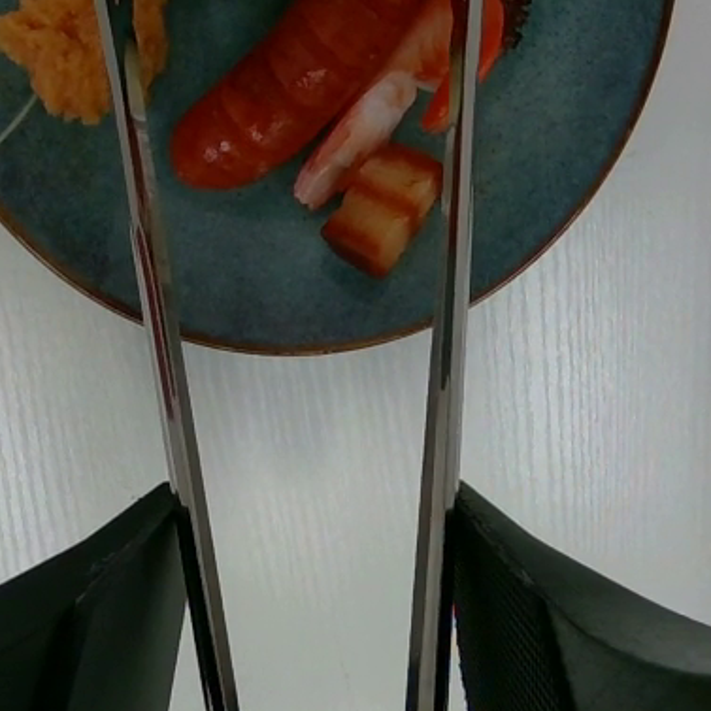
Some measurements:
Where is the food near (295, 82) left-right relative to the gripper fingers, and how far? No need to be exact.
Answer: left 5 mm
Determine the axial distance between the fingertips and the food near (295, 82).
Options: 107 mm | 25 mm | 52 mm
Answer: 107 mm
How far apart sideways are the gripper tips and the blue-grey plate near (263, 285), and in what direction? No need to be exact.
Answer: left 15 mm
Project the fingertip-to-blue-grey plate vector onto the approach axis: how long is it?
Options: 38 mm | 89 mm | 25 mm | 58 mm
Answer: 89 mm
